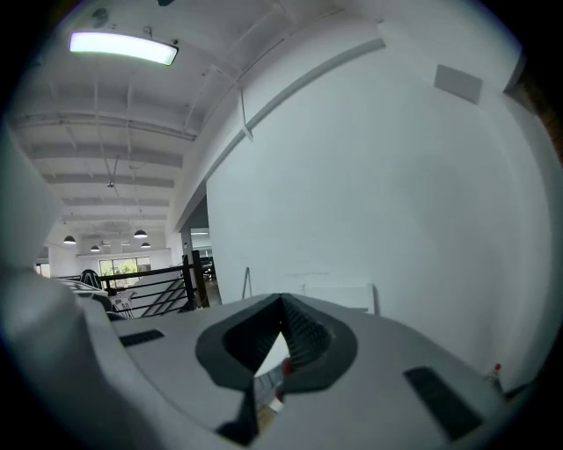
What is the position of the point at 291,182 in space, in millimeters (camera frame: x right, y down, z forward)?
(51, -255, 758)

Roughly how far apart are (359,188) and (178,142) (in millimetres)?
3596

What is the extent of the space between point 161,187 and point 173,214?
1.019 m

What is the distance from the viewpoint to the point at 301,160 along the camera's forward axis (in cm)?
71.3

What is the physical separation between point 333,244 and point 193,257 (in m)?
2.595

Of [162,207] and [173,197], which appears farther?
[162,207]

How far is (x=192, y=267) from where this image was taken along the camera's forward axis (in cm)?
217.6

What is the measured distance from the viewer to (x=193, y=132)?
1.899 meters

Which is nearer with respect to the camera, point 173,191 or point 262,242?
point 262,242

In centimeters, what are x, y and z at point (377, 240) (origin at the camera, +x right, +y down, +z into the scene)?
(39.1, 6.1, 48.0)

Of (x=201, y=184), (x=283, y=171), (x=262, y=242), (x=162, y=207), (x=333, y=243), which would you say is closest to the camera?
(x=333, y=243)

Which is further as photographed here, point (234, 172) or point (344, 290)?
point (234, 172)

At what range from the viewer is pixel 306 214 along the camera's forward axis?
69.7cm

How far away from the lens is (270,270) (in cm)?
86.9

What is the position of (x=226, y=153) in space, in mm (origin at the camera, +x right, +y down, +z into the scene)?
(-603, -775, 1259)

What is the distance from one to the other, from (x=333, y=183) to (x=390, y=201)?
265 mm

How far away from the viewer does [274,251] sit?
84.6 cm

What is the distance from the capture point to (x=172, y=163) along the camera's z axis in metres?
2.621

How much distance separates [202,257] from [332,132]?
5.815 meters

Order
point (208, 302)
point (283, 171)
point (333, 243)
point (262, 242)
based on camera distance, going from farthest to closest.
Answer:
point (208, 302)
point (262, 242)
point (283, 171)
point (333, 243)

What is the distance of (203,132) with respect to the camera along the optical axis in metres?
1.777

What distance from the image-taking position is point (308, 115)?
672mm

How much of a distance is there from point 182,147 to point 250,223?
3105 millimetres
